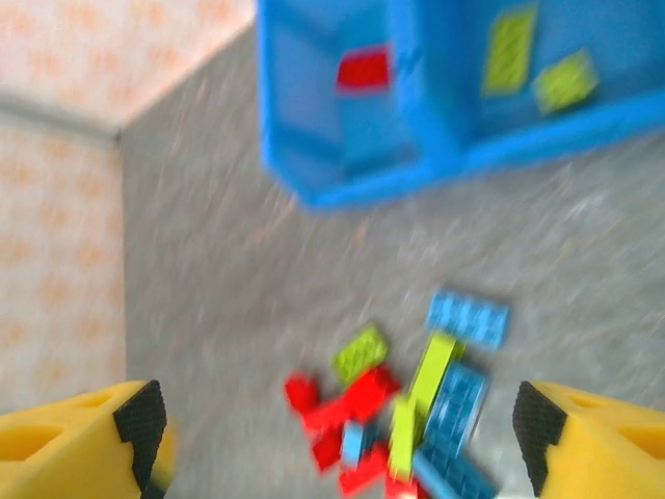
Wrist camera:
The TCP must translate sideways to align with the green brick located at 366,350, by three centimetres to the right.
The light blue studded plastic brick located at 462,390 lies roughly twenty-eight centimetres from the fingertips.
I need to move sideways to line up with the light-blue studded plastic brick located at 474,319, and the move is eleven centimetres to the right.
